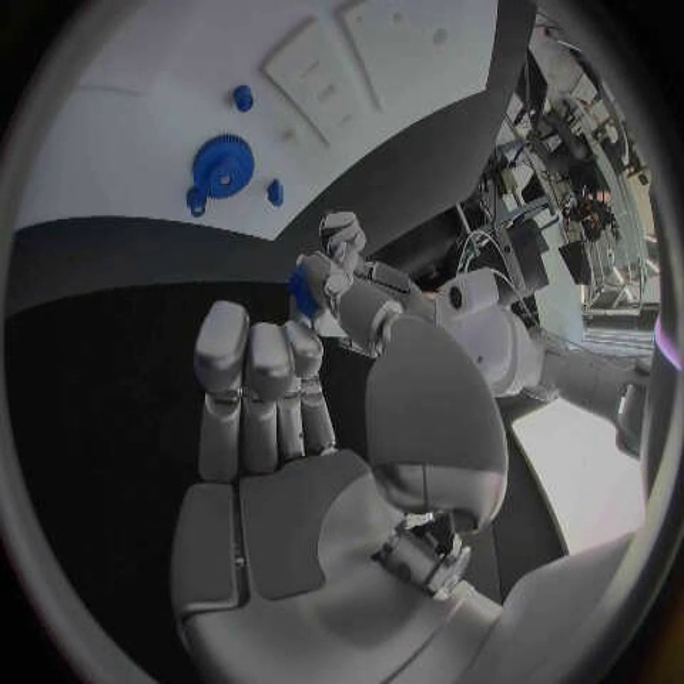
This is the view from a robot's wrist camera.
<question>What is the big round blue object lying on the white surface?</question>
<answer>It is a gear.</answer>
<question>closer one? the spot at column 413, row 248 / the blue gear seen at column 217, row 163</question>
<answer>the blue gear seen at column 217, row 163</answer>
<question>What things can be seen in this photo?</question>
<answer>A robot hand in the foreground, another robot hand and arm, blue gears and small blue parts, a white table with pale flat pieces on it, and cluttered equipment in the background.</answer>
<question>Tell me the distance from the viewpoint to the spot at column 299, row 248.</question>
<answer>0.415 m</answer>
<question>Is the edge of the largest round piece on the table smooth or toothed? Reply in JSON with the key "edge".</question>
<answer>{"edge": "toothed"}</answer>
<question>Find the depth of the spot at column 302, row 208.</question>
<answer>0.280 m</answer>
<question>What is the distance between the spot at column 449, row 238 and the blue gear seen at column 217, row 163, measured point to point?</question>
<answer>1.526 m</answer>
